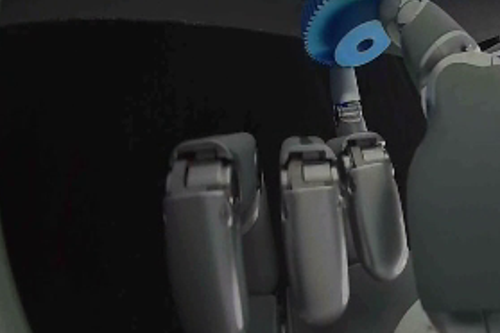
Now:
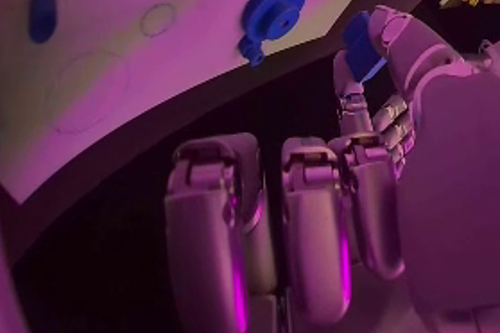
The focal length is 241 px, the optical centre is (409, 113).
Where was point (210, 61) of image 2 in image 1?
out of view
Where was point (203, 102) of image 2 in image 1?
[222, 10]
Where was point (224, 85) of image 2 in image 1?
[254, 5]
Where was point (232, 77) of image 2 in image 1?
[266, 2]
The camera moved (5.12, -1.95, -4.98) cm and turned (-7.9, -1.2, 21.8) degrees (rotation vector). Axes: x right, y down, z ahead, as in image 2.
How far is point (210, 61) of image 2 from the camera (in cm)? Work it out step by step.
In image 1: out of view, so can't triangulate
Estimated depth: about 16.7 cm
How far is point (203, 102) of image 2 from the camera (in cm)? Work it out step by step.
In image 1: (222, 10)
Lens distortion: too large to triangulate
Estimated depth: about 21.1 cm
